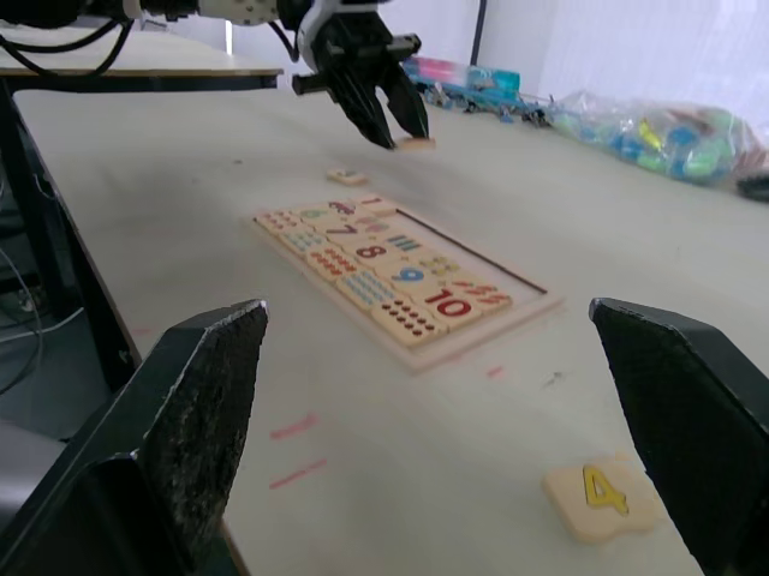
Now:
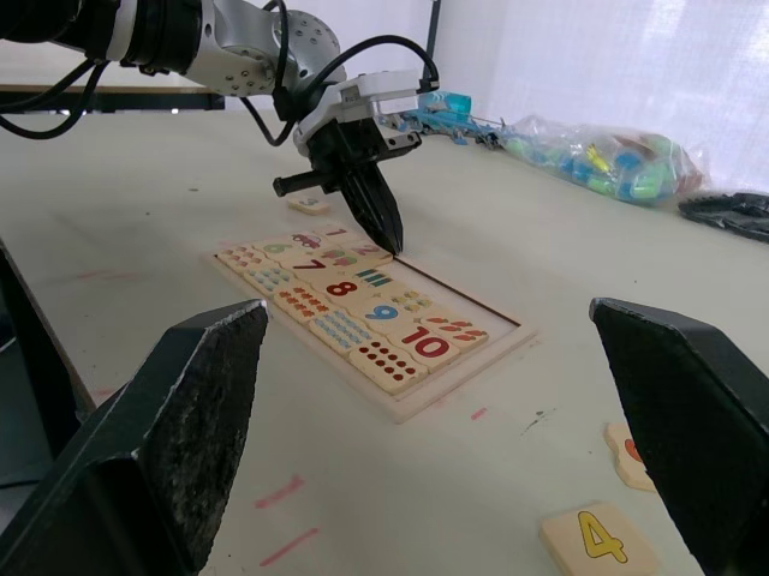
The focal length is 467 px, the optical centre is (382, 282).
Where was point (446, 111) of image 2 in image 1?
[493, 88]
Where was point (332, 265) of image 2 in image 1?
[364, 231]
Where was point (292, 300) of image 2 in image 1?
[322, 260]
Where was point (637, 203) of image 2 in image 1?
[691, 181]
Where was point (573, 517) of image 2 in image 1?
[577, 470]
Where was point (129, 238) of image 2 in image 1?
[175, 202]
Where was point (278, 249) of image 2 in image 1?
[313, 214]
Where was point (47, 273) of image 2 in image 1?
[101, 230]
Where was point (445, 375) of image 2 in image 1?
[464, 333]
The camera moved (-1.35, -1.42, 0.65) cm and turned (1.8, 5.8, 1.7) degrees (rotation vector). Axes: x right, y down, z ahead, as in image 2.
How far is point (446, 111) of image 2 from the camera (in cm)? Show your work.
In image 1: (493, 88)
Lens distortion: small
Without the rotation = (493, 88) rotated by (-1.8, -5.8, -1.7) degrees = (438, 106)
Parallax in x = 438 - 446 = -8 px, too small to triangulate
Depth ≈ 88.7 cm
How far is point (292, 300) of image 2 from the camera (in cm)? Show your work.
In image 1: (322, 260)
Lens distortion: small
Without the rotation = (322, 260) rotated by (-1.8, -5.8, -1.7) degrees = (273, 277)
Parallax in y = 277 - 300 = -23 px
Pixels from centre = 277 - 282 = -5 px
Depth = (focal length × move down - pixels from centre × move ahead) / parallax = (467 × (-1.42) - (-5) × 0.65) / (-23) = (-663.14 - (-3.25)) / (-23) = -659.89 / (-23) = 28.7 cm
